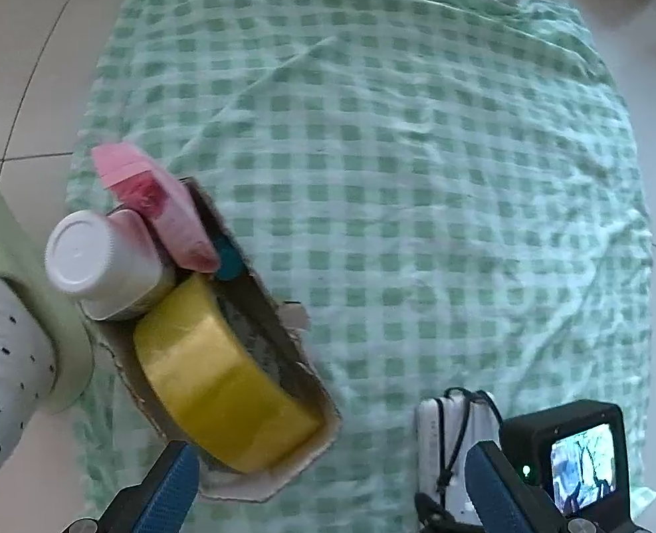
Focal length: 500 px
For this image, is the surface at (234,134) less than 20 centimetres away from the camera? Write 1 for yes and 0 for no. 0
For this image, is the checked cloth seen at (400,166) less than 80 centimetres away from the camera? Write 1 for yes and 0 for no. 1
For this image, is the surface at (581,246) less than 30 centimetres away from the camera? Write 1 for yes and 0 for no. 0
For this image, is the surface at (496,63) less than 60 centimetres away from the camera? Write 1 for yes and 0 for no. 1
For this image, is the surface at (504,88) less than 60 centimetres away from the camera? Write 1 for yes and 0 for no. 1
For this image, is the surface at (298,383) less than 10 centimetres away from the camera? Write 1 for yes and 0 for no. 0
